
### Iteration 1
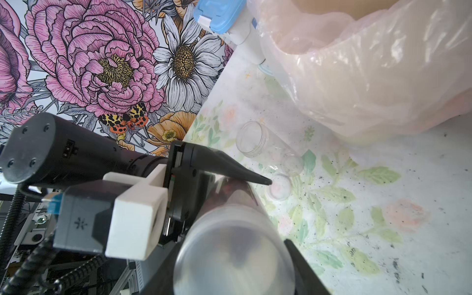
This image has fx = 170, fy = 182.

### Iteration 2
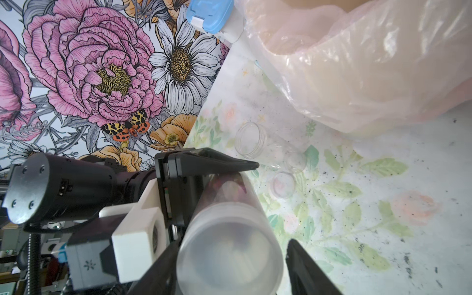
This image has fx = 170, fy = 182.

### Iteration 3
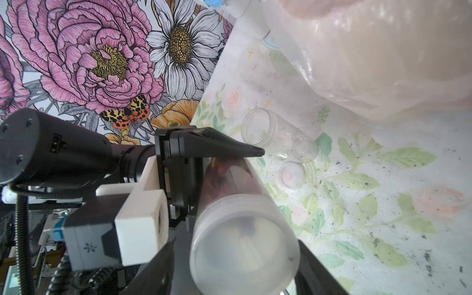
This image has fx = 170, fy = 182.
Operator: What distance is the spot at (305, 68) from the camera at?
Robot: approximately 13.9 cm
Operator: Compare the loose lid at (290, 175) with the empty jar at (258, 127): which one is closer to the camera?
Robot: the empty jar
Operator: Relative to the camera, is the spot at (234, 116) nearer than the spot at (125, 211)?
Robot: no
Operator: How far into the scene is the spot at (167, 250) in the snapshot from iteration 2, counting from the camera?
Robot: approximately 8.5 cm
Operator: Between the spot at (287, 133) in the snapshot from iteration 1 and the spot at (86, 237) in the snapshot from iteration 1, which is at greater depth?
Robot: the spot at (287, 133) in the snapshot from iteration 1
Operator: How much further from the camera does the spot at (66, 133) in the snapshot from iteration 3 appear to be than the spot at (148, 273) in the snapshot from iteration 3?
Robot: approximately 6.4 cm
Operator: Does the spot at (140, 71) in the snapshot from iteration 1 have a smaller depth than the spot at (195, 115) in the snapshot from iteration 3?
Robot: yes
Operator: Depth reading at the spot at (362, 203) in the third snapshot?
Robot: approximately 27.4 cm
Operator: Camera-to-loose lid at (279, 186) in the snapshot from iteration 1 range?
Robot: approximately 38.9 cm
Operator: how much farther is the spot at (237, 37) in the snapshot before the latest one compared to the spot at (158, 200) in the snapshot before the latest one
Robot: approximately 28.5 cm
